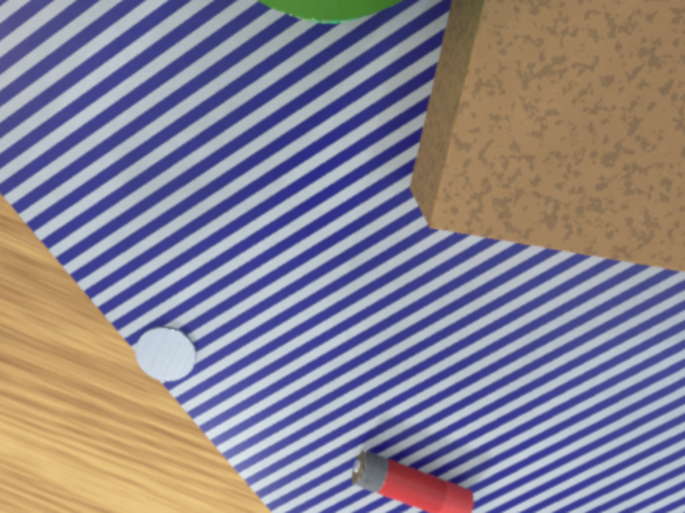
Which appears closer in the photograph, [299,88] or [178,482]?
[299,88]

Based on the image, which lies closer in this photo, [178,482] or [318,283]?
[318,283]

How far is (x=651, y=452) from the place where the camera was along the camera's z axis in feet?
0.875

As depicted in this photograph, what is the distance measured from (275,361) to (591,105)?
14.8 cm

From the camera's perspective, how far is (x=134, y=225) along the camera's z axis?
0.228 metres

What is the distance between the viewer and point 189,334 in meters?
0.244

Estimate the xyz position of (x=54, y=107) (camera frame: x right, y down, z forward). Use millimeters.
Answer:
(-99, -51, 213)

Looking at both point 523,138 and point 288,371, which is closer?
point 523,138

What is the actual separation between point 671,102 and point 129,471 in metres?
0.245

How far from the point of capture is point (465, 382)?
253 millimetres

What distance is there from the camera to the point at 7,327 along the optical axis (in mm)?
244

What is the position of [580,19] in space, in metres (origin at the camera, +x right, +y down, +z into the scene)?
(0.061, -0.061, 0.160)

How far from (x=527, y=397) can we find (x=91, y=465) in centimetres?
18.5

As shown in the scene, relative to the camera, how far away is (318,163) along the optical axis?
22.2 centimetres

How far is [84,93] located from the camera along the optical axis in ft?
0.695

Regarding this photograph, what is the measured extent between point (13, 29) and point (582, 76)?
0.583ft

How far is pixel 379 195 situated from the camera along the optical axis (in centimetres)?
22.6

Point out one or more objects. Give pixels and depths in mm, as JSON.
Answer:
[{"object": "battery", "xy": [412, 487], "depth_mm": 254}, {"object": "coin", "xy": [165, 353], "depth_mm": 244}, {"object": "box", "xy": [589, 105], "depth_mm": 168}]
